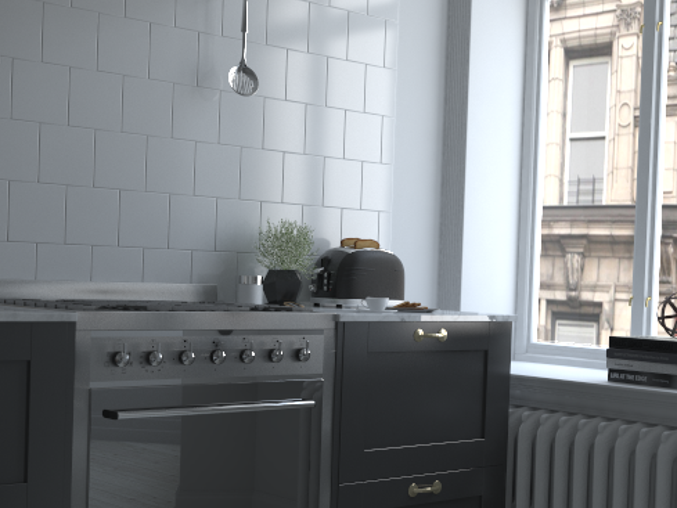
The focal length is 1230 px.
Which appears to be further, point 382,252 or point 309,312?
point 382,252

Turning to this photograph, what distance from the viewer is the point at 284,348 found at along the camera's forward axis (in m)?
3.30

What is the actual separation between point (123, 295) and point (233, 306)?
462 millimetres

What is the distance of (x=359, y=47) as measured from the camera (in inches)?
167

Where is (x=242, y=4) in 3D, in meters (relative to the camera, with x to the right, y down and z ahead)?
(-0.29, -0.76, 3.84)

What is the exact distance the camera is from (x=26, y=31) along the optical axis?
3502 millimetres

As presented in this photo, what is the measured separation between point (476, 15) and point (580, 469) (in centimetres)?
175

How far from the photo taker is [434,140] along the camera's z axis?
176 inches

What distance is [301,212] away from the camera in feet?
13.4

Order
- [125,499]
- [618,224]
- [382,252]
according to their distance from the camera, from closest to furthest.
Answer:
[125,499]
[382,252]
[618,224]

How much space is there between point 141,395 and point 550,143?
2151 mm

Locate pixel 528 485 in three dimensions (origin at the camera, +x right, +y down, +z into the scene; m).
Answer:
(0.60, 0.74, 3.85)

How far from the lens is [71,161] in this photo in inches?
141

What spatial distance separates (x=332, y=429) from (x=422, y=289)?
115 centimetres

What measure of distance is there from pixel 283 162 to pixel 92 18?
30.3 inches

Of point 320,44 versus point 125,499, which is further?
point 320,44

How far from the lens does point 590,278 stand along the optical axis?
14.5ft

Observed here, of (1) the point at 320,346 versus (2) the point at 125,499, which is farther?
(1) the point at 320,346

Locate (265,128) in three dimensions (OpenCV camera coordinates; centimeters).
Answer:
(-23, -40, 400)

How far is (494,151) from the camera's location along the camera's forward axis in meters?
4.55

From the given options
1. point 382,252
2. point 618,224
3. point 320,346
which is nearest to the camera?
point 320,346

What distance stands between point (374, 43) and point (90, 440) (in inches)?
75.4

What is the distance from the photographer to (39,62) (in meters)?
3.52
